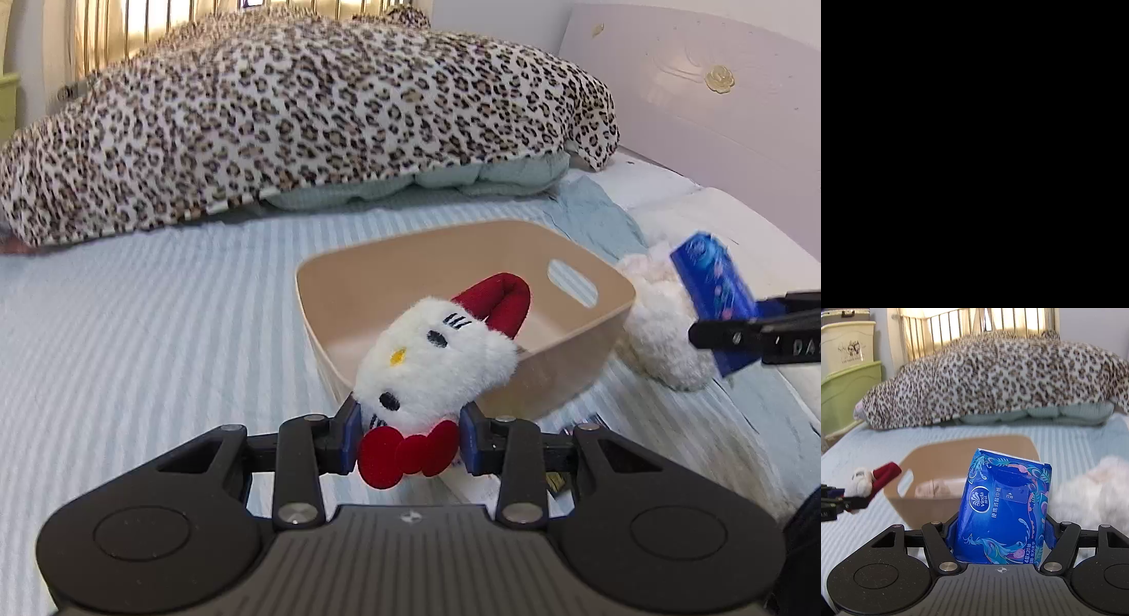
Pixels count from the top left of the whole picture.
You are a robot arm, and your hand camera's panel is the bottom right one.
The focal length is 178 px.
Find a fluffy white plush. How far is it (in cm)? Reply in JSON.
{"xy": [1097, 497], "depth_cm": 24.7}
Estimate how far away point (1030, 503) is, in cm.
11.6
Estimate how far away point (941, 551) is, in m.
0.067
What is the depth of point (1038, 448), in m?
0.549
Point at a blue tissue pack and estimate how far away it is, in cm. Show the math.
Pixel: (1005, 509)
Opposite edges: (961, 502), (1045, 522)
Size in pixels = sqrt((1045 - 961)^2 + (522 - 502)^2) = 86 px
True size ≈ 5.7 cm
Distance = focal length * true size / size in pixels = 178 * 5.7 / 86 = 11.8 cm
